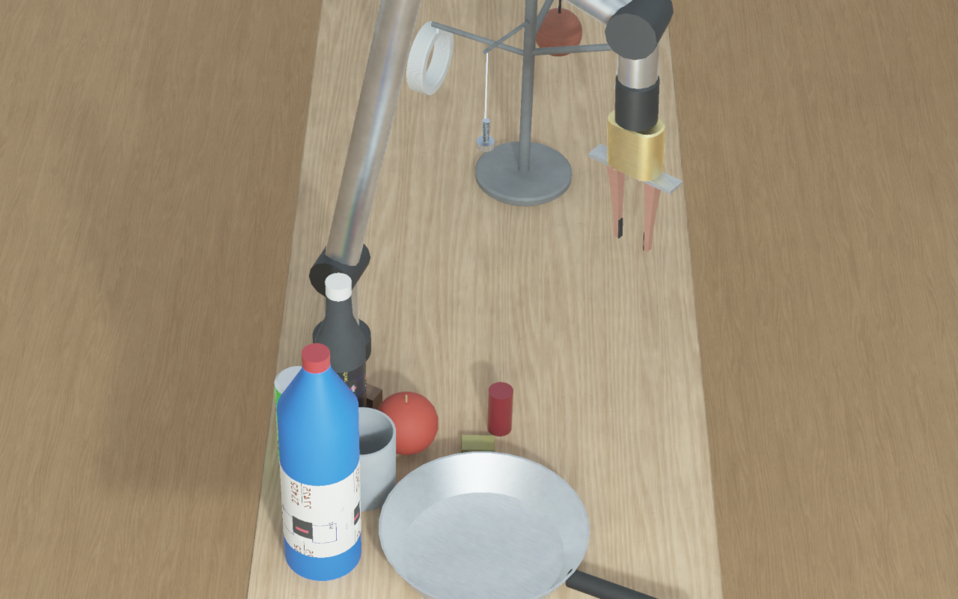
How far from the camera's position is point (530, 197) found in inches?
114.26

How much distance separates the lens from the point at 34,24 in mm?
4308

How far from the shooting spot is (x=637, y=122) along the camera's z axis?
2.252 m

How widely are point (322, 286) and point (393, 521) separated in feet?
1.052

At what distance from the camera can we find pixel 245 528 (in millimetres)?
3282

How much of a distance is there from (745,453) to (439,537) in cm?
110.1

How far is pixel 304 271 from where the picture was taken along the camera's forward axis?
279.5 cm

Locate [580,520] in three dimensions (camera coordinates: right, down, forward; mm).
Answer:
(116, 253, 2420)

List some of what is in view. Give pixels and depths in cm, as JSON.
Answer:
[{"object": "block", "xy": [477, 443], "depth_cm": 254.3}, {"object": "bolt", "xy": [485, 140], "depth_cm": 275.8}]

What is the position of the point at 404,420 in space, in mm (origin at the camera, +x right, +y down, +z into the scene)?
(-88, 143, 2497)

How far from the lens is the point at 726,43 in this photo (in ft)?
14.151

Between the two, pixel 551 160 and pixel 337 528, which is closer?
pixel 337 528

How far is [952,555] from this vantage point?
128.89 inches

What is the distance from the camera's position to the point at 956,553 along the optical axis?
10.753 feet

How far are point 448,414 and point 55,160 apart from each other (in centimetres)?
161.9

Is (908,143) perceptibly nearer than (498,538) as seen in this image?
No

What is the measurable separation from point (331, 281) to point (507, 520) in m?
0.346

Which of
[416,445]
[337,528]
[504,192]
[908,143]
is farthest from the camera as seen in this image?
[908,143]
